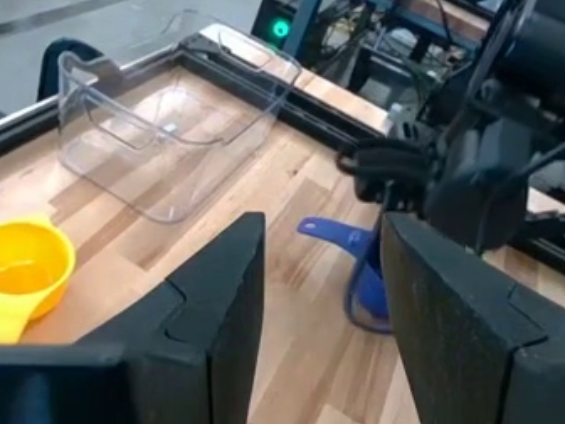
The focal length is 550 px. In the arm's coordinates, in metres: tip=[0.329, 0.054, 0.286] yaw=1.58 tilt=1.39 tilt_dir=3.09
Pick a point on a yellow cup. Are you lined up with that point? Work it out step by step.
Yellow cup: at (21, 256)
Spot straight below the gripper: below the image
Gap right in the image ≈ -0.131 m
Gap up in the image ≈ 0.226 m
Image right, in the arm's axes = (cos(yaw), sin(yaw)) = (cos(1.58), sin(1.58)) = (-0.009, 1.000)
Image up, in the arm's axes = (-sin(yaw), cos(yaw)) = (-1.000, -0.009)
Move = gap right · image right + gap up · image up = -0.131 · (-0.009, 1.000) + 0.226 · (-1.000, -0.009) = (-0.225, -0.133) m
New position = tip + move = (0.329, 0.054) + (-0.225, -0.133) = (0.104, -0.079) m
Length of the move = √((-0.225)² + (-0.133)²) = 0.261 m
Lined up (within 0.02 m)? 0.261 ≥ 0.02, so no
